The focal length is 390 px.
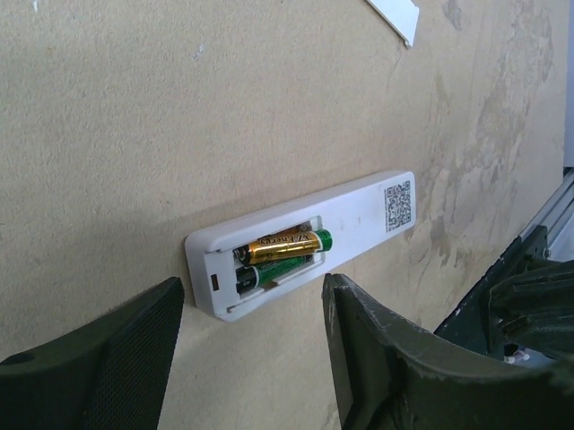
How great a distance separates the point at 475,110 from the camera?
34.0 cm

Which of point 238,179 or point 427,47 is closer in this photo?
point 238,179

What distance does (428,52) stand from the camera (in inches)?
10.79

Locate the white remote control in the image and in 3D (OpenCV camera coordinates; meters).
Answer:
(359, 210), at (0.037, -0.002, 0.199)

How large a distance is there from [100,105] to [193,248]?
6.0cm

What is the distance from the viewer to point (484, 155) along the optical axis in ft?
1.192

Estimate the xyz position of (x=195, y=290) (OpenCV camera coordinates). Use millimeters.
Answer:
(-37, 31, 155)

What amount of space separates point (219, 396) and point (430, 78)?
24.9 centimetres

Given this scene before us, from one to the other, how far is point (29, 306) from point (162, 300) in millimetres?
44

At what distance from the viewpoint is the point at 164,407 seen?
0.511ft

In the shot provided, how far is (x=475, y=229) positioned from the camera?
1.210ft

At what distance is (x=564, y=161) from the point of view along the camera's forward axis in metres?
0.629

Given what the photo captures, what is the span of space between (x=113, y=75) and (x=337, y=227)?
0.116 m

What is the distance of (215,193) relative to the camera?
0.163 meters

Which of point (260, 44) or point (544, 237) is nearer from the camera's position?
point (260, 44)

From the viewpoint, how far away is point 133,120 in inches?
5.36

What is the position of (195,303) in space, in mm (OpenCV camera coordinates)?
(-38, 36, 158)

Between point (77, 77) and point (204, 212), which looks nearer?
point (77, 77)
